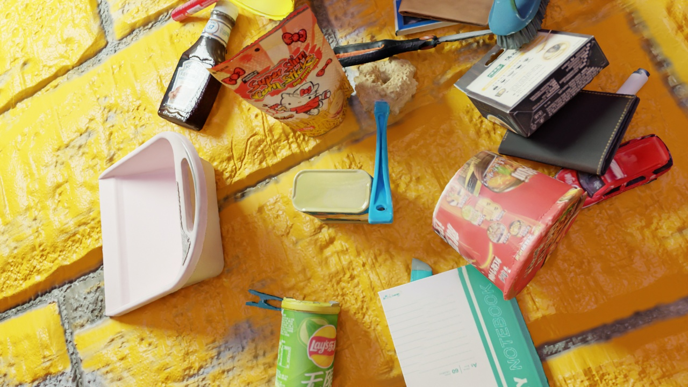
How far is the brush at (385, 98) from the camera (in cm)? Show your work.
Opposite edges: (380, 60), (392, 222)
True size across the line of sight ≈ 19.0 cm
Size in pixels = √((392 - 380)² + (222 - 60)²) = 162 px
Focal length ≈ 490 px
Distance = focal length · true size / size in pixels = 490 · 19.0 / 162 = 57.5 cm
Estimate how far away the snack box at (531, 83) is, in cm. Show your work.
Opposite edges: (493, 122), (589, 35)
True size across the line of sight ≈ 14.7 cm
Size in pixels = √((589 - 493)² + (122 - 35)²) = 130 px
Distance = focal length · true size / size in pixels = 490 · 14.7 / 130 = 55.4 cm
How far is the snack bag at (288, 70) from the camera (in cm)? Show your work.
Opposite edges: (260, 37), (326, 132)
True size across the line of sight ≈ 13.7 cm
Size in pixels = √((326 - 260)² + (132 - 37)²) = 116 px
Distance = focal length · true size / size in pixels = 490 · 13.7 / 116 = 57.9 cm
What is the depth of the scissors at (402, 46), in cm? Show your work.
Opposite edges: (336, 57), (492, 33)
True size across the line of sight ≈ 20.2 cm
Size in pixels = √((492 - 336)² + (57 - 33)²) = 158 px
Distance = focal length · true size / size in pixels = 490 · 20.2 / 158 = 62.6 cm
